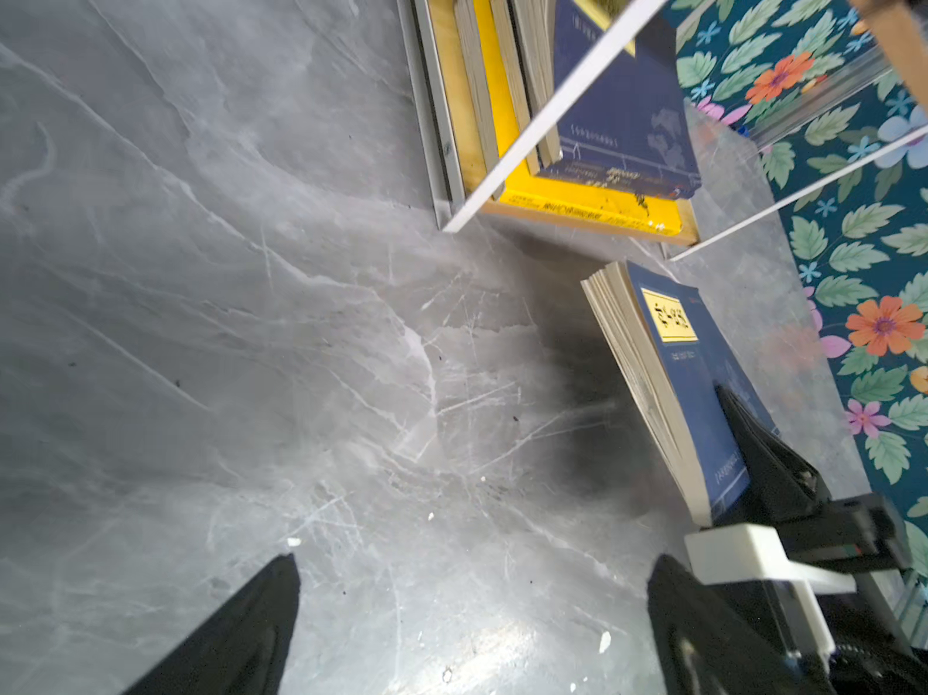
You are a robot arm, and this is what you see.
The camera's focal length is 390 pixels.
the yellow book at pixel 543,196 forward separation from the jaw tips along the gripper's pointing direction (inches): 8.5
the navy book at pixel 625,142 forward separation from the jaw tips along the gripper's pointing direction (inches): 9.8
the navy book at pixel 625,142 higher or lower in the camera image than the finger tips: higher
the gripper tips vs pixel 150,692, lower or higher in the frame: higher
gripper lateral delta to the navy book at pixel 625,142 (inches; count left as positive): -4.3
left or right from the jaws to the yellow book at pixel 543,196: right
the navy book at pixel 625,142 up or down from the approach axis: up
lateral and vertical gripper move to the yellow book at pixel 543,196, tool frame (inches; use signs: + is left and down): -1.9, -2.4
